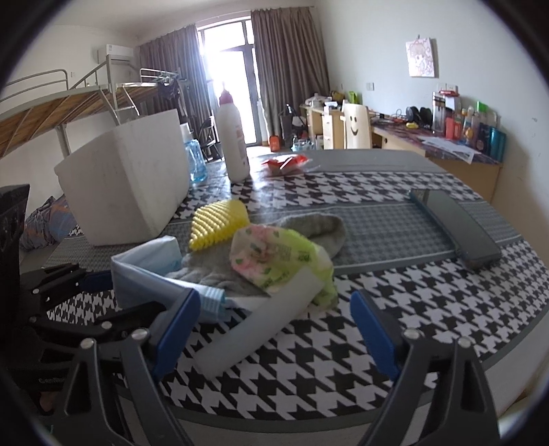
Q: does the spot at pixel 330,110 sit further than 90 centimetres away from the lens
A: Yes
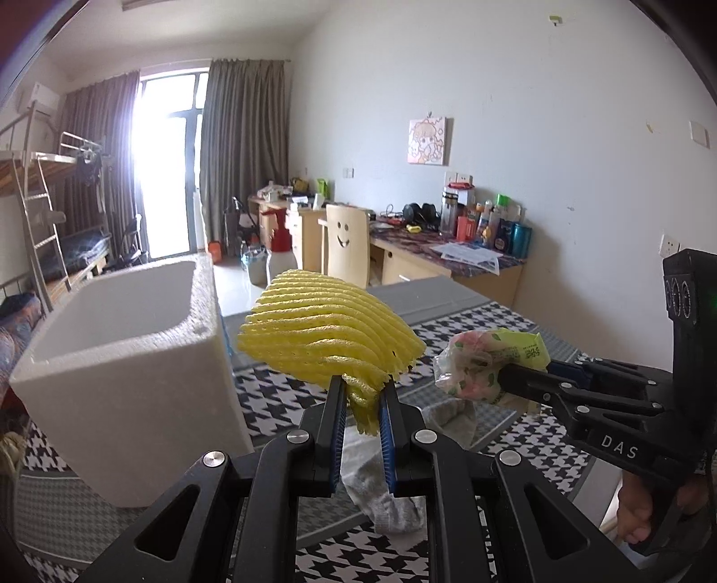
Q: does the spot at pixel 222,191 sit further than 100 centimetres away from the lens
A: Yes
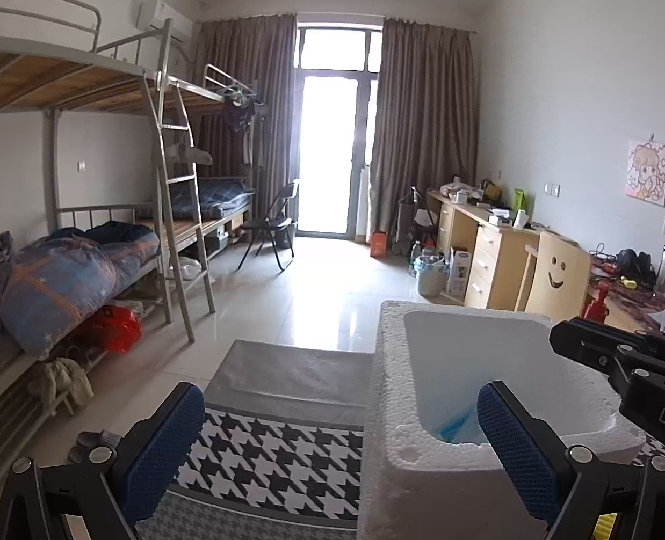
Q: does the spot at pixel 335,114 sit further than 200 centimetres away from the lens
A: Yes
